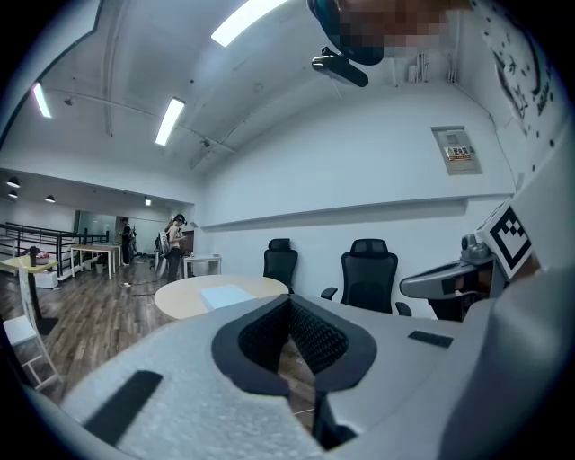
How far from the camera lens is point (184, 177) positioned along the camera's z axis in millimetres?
3172

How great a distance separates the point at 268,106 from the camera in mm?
1663

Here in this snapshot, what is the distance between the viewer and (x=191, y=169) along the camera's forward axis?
3.330 metres

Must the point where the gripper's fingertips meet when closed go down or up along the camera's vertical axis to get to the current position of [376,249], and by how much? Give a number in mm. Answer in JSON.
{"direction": "down", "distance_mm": 148}

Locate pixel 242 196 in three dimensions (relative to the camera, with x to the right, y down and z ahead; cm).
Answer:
(-79.9, -55.6, 234.2)

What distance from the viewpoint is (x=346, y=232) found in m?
1.403

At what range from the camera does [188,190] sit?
10.729ft

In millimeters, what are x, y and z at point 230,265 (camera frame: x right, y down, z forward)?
(-1155, 788, 2622)

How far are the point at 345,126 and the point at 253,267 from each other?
2.439m

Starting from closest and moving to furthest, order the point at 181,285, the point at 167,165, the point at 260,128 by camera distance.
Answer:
the point at 181,285, the point at 260,128, the point at 167,165

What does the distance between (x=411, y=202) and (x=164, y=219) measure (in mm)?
7988

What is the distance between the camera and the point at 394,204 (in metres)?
1.111

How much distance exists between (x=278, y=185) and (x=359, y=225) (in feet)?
3.853

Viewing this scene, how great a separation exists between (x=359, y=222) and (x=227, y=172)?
9.158ft

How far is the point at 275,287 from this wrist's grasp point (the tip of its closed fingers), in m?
1.057

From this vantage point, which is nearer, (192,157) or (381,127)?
(381,127)

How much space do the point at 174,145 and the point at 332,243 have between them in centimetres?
393.8

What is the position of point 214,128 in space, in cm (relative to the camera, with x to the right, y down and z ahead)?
(-147.1, -200.3, 221.5)

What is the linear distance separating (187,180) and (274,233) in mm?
3244

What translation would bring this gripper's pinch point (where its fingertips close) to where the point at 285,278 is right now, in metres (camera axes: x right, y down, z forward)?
(-0.026, 0.597, 1.531)

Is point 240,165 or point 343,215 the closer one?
point 343,215

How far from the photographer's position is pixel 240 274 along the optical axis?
2412 millimetres

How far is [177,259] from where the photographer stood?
214.9cm

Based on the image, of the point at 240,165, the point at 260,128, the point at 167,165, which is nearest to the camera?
the point at 260,128

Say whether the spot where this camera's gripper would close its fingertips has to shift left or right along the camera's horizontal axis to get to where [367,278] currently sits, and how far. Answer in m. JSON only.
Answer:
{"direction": "right", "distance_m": 0.730}

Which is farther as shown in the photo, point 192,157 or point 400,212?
point 192,157

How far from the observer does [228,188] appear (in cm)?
266.5
